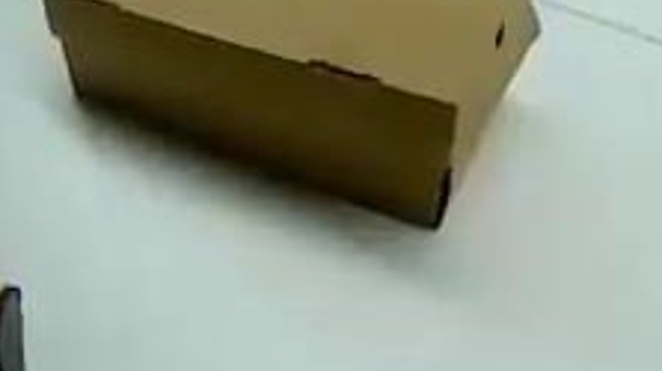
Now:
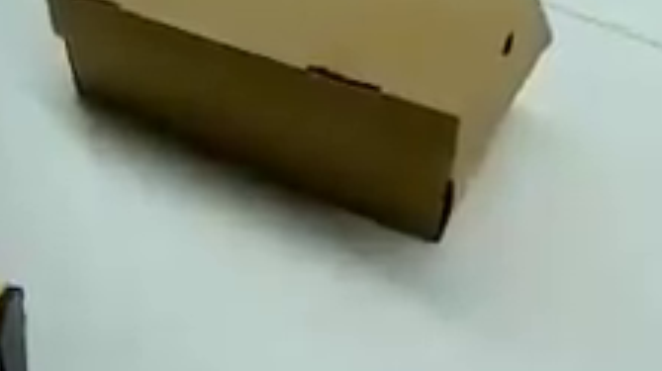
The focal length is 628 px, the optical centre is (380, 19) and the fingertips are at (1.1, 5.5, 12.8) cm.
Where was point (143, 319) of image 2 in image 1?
[149, 313]
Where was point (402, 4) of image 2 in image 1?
[396, 0]
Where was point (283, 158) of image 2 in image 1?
[286, 153]
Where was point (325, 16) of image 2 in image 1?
[320, 12]
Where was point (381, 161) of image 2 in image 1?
[381, 153]
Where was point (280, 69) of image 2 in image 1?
[282, 64]
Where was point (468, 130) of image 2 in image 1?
[465, 119]
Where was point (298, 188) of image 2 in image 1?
[299, 181]
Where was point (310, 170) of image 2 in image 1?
[312, 164]
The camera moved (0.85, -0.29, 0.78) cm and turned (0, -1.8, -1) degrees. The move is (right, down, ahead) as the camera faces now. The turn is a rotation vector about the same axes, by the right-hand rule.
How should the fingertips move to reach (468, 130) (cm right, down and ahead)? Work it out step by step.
Match in image 1: (465, 119)
Lens distortion: small
With the camera's turn undone = (465, 119) rotated by (0, 1.8, 1) degrees = (483, 121)
Shift in x = 483 - 468 = 15 px
Pixels from centre = 483 - 380 = 103 px
Depth = (focal length × move right - pixels from centre × move ahead) / shift = (628 × 0.85 - 103 × 0.78) / 15 = (533.8 - 80.34) / 15 = 453.46 / 15 = 30.2 cm
Right of the camera ≈ 4.3 cm
Down from the camera ≈ 5.5 cm
From the fingertips = (right, down, depth) - fingertips = (4.3, 5.5, 30.2) - (1.1, 5.5, 12.8) = (3.2, 0.0, 17.4) cm
Is that point where the fingertips would close? no
